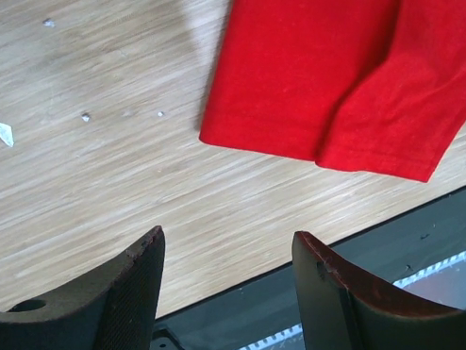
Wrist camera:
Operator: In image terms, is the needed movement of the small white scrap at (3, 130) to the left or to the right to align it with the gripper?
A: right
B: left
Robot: A: right
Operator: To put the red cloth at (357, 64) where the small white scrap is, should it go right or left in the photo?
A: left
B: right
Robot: A: left
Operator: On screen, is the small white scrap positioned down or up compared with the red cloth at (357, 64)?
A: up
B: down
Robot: B: down
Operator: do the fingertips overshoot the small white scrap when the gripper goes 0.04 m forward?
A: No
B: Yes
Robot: A: No
